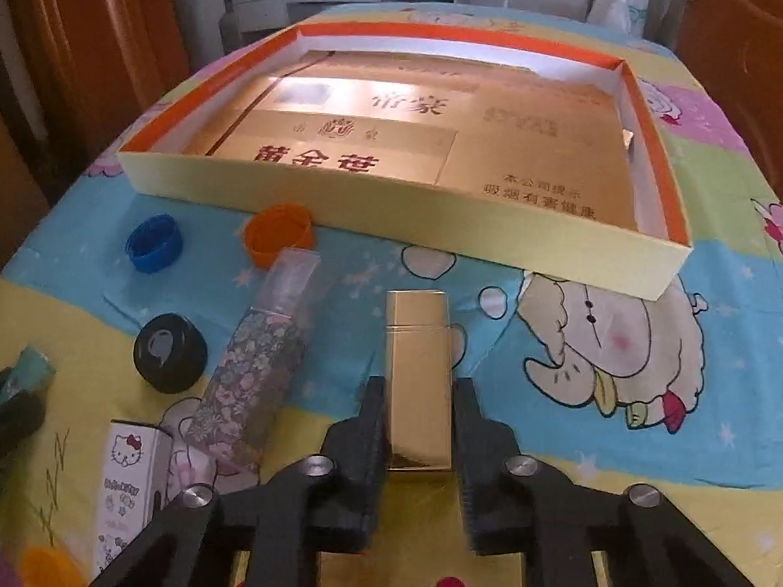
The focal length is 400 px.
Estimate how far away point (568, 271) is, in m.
0.153
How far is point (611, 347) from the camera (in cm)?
13.8
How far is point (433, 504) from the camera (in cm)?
10.5
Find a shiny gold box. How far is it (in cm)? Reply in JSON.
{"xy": [418, 373], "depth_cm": 11.4}
